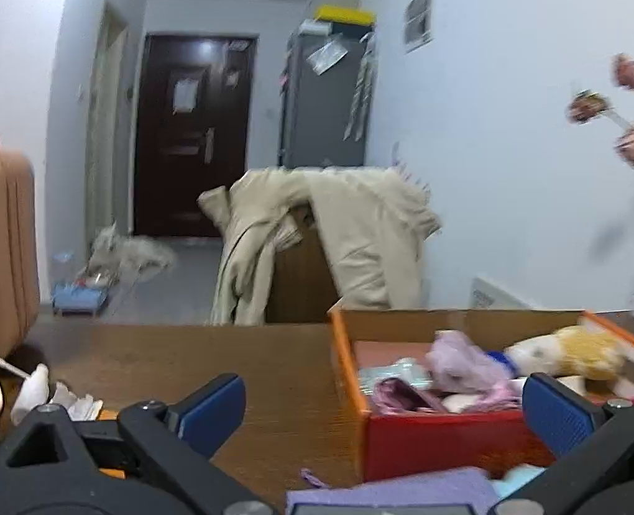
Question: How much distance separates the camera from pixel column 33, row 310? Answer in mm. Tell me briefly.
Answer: 488 mm, roughly.

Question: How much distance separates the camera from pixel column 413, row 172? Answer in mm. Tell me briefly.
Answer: 2219 mm, roughly.

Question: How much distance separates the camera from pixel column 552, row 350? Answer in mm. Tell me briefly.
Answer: 464 mm, roughly.

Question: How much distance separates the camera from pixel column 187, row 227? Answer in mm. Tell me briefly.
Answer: 4586 mm, roughly.

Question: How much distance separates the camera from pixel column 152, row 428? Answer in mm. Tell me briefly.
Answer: 88 mm, roughly.

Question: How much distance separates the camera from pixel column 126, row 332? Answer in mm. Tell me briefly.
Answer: 569 mm, roughly.

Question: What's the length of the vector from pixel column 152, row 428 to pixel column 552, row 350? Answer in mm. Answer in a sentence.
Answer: My estimate is 484 mm.

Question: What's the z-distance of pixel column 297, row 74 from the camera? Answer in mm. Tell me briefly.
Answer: Looks like 2862 mm.

